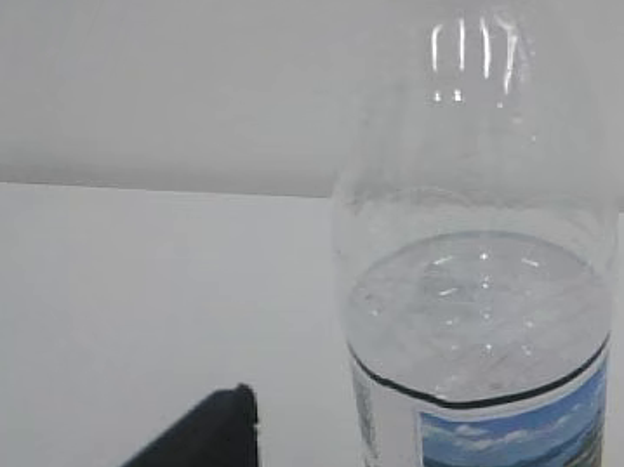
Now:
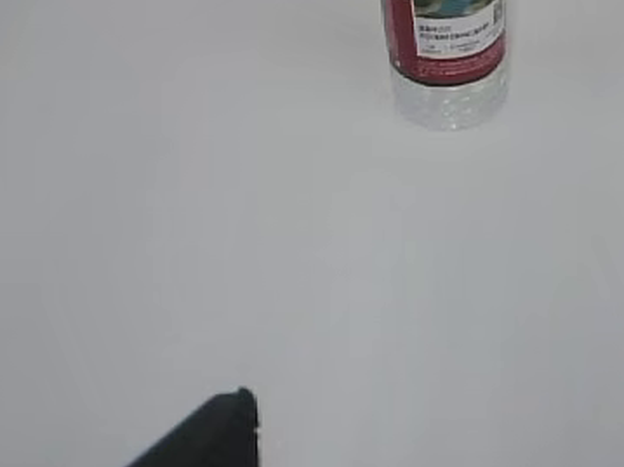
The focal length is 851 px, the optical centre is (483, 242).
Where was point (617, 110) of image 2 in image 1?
out of view
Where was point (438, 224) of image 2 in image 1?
out of view
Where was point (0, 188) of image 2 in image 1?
out of view
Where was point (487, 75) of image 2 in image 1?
out of view
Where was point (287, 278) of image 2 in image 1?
out of view
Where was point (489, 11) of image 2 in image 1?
out of view
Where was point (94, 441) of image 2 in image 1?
out of view
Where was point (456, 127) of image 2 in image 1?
out of view
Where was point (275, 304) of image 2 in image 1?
out of view
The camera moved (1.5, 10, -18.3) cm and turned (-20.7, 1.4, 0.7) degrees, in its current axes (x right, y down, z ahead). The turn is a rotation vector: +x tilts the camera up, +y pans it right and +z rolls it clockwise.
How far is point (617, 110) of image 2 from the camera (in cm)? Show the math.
Match in image 1: out of view, so can't triangulate
Depth by eye ≈ 47.2 cm
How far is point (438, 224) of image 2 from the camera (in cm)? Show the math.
Match in image 1: out of view, so can't triangulate
Depth by eye ≈ 42.6 cm
